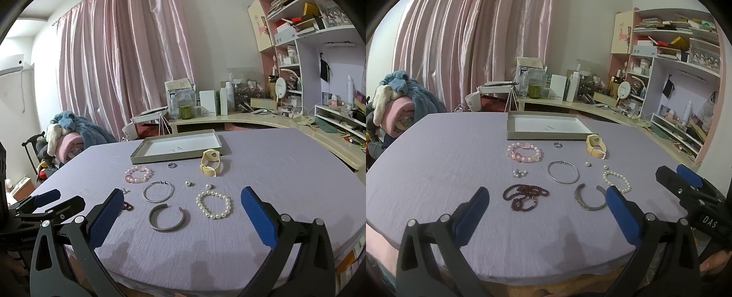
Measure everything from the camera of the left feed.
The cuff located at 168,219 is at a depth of twenty-four centimetres.
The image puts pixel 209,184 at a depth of thirty centimetres.
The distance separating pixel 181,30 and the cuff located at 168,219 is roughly one hundred thirty-eight centimetres.
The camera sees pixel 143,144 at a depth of fifty-seven centimetres.
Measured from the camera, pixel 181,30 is ninety-three centimetres away.
